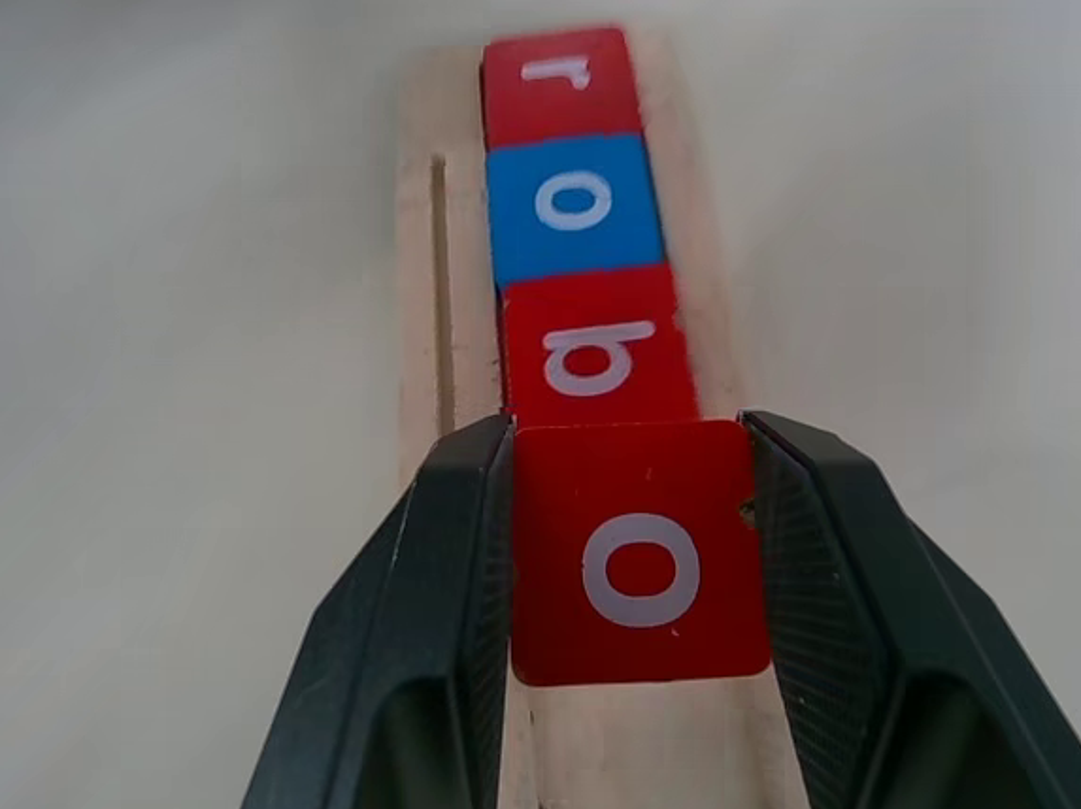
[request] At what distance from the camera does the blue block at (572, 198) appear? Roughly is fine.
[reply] 0.15 m from the camera.
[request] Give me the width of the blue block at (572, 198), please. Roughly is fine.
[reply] The blue block at (572, 198): about 0.03 m.
